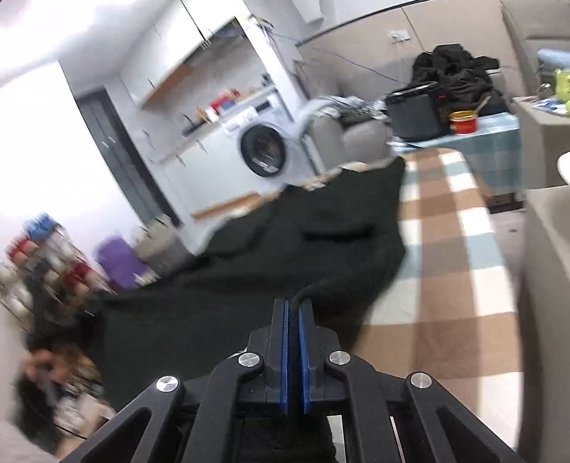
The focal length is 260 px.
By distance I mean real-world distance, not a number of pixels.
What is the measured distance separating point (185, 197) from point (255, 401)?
143.06 inches

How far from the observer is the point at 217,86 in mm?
2859

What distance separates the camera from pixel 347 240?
1.345 feet

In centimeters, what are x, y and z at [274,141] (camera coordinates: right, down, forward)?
(-9.0, -79.7, 222.2)

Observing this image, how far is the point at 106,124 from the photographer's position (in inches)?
104.45

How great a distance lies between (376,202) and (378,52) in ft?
7.846

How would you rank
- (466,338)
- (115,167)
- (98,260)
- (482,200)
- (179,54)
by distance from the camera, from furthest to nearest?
(115,167)
(179,54)
(98,260)
(482,200)
(466,338)

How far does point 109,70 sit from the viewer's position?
8.441 feet

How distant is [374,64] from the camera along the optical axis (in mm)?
2083

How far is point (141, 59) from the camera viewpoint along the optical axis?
2500mm

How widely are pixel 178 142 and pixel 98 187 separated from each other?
4.635 feet

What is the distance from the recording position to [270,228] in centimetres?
57.5

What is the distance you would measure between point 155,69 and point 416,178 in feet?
11.070

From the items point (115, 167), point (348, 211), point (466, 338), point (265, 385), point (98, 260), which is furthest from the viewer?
point (115, 167)

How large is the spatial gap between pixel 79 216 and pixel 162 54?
2.113 metres

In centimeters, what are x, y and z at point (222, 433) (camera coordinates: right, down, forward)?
(-1.5, 4.8, 4.8)

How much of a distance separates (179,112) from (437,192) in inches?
146.40

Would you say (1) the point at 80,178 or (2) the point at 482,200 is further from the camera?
(1) the point at 80,178

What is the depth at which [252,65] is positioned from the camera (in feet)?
8.379

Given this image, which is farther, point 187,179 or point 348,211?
point 187,179

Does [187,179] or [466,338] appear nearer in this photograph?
[466,338]

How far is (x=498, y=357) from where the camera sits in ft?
0.508

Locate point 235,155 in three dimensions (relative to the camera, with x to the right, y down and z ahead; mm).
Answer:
(-523, -795, 2653)
